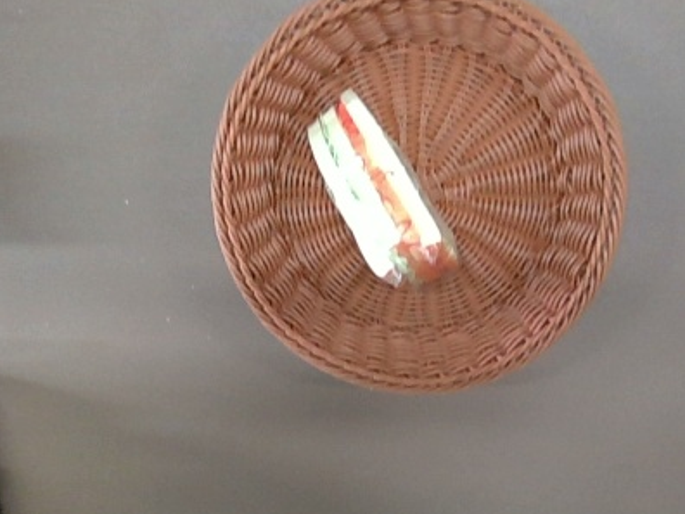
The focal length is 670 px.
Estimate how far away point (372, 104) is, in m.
0.50
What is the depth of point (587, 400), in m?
0.57
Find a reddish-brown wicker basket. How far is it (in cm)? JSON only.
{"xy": [499, 109], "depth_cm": 49.6}
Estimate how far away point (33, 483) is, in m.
0.60
